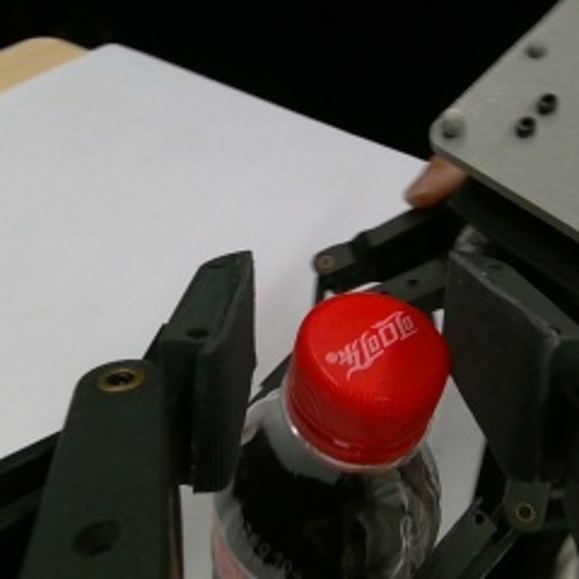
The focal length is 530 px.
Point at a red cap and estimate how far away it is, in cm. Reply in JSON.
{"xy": [367, 375], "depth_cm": 8.9}
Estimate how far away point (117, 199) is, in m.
0.410
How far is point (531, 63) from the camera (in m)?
0.130
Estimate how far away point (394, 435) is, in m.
0.090
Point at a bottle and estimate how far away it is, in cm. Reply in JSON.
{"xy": [329, 503], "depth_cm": 9.8}
